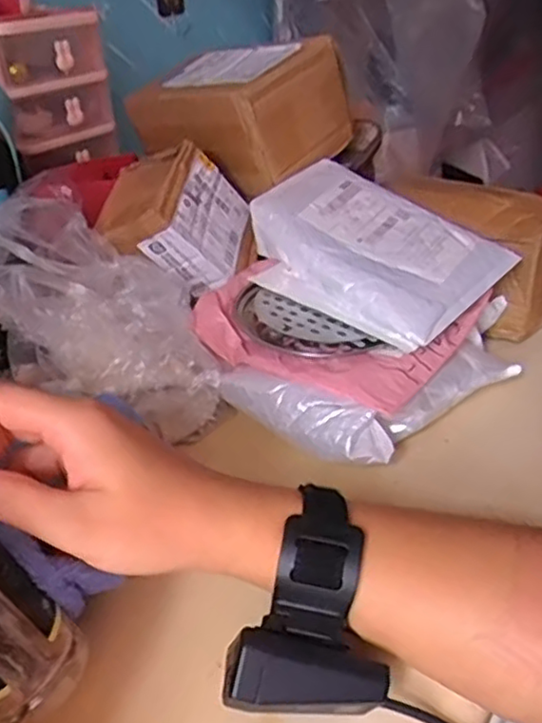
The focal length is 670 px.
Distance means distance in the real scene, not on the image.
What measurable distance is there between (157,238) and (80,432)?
273 mm

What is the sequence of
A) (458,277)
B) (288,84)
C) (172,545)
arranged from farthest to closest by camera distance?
(288,84)
(458,277)
(172,545)

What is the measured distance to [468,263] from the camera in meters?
0.515

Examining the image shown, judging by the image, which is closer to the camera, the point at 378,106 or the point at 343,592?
the point at 343,592

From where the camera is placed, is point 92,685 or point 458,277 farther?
point 458,277

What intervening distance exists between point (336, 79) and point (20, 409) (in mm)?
437

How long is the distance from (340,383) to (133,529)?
0.688 feet

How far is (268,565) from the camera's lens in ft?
0.955

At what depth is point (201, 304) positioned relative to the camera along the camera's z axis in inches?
20.91

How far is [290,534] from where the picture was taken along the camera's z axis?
295 mm

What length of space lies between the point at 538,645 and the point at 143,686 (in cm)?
18.8

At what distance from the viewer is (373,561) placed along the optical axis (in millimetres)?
297

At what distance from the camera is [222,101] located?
22.05 inches

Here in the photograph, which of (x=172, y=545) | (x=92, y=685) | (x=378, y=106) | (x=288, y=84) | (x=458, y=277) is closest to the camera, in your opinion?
(x=172, y=545)

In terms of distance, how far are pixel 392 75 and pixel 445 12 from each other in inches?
5.24

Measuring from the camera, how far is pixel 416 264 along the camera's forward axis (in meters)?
0.510

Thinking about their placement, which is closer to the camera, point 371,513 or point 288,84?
point 371,513

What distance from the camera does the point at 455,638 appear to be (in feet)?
0.945

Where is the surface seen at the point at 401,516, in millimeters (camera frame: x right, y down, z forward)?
(62, 73, 314)

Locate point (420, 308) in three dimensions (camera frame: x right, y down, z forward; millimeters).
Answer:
(105, -37, 475)

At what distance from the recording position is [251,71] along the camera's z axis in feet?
1.944

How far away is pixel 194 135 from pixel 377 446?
338 mm

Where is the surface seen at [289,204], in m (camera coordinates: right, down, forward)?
(0.015, -0.126, 0.549)
